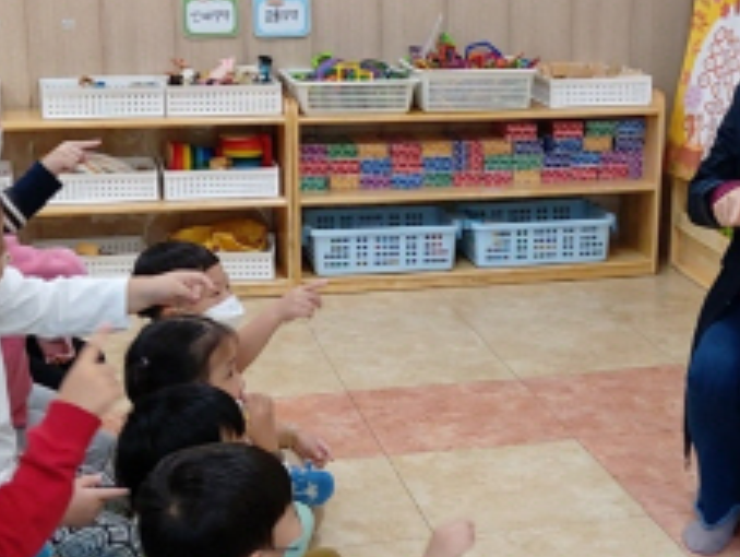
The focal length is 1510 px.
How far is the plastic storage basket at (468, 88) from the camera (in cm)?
488.7
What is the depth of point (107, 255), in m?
4.82
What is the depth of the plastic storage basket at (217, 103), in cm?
468.4
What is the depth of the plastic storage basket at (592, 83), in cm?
499.6
